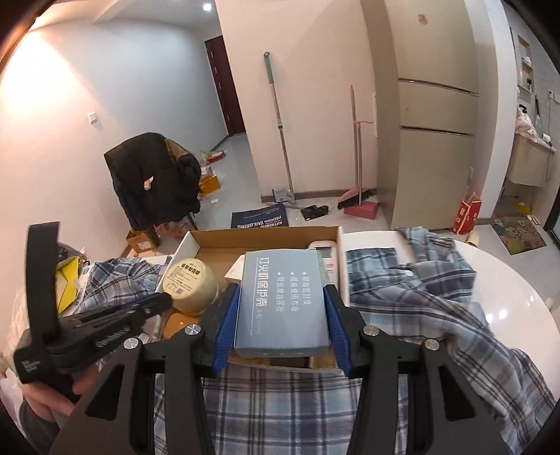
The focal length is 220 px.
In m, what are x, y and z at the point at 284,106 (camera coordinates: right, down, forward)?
(0.038, -0.863, 1.276)

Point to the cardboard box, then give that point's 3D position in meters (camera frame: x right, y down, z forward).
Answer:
(266, 232), at (-0.018, -0.001, 0.309)

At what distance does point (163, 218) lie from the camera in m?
1.371

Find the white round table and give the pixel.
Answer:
(508, 280)

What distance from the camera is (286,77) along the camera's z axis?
3.730ft

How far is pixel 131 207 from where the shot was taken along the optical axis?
4.041 ft

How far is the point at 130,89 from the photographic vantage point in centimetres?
146.9

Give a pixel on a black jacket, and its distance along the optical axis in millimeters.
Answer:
[154, 182], 1183 millimeters

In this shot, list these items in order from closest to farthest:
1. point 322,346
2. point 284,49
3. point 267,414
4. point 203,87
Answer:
point 322,346, point 267,414, point 284,49, point 203,87

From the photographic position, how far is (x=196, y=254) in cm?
34.3

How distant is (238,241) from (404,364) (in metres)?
0.295

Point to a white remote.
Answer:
(327, 259)

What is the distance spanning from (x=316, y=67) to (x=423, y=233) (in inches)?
52.12

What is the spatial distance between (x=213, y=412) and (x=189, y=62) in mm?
3951

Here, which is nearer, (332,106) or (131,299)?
(131,299)

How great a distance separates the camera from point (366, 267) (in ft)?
0.879

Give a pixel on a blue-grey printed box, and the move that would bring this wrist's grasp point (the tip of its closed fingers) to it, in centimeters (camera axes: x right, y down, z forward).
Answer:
[284, 315], offset (0.1, 0.5, -2.4)

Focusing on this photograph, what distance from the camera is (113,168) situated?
1047 millimetres

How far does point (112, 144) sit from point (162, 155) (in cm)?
91.5

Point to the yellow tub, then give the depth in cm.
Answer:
(191, 285), 24.1 cm

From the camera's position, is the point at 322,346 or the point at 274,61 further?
the point at 274,61

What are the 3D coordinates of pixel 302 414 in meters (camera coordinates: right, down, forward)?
(0.023, 0.178, 0.156)

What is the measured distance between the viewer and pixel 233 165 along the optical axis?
2678mm
